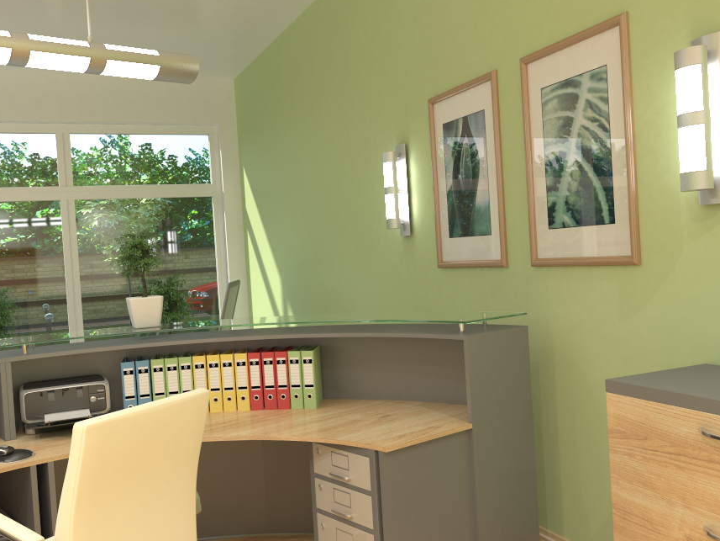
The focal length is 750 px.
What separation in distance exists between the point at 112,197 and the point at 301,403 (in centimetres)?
523

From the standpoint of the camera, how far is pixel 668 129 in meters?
2.78

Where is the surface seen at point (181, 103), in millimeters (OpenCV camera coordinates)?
(-1972, -1842, 8225)

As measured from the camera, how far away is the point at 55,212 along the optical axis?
308 inches

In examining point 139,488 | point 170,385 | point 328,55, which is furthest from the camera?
point 328,55

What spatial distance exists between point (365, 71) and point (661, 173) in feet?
9.28

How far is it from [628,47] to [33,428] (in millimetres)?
2959

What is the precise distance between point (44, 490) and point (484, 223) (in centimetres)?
244

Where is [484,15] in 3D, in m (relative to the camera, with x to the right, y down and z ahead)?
(0.64, -1.31, 3.84)

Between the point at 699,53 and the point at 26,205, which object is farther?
the point at 26,205

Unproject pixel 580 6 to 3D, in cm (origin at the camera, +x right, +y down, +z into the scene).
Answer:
(94, -112, 317)

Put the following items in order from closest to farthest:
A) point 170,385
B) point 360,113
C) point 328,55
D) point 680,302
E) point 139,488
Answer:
point 139,488 < point 680,302 < point 170,385 < point 360,113 < point 328,55

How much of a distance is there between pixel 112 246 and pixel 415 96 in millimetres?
4676

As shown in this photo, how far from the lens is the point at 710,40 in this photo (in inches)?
100

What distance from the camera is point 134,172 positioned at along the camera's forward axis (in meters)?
8.16

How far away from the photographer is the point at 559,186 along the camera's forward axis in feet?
11.1

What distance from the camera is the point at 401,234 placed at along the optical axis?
4.78 metres

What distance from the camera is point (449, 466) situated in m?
3.04

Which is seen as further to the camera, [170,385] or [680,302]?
[170,385]

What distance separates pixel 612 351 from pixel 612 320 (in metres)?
0.13

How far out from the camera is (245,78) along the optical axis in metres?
8.01

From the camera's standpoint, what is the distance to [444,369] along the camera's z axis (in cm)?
353

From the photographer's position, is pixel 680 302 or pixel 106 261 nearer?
pixel 680 302
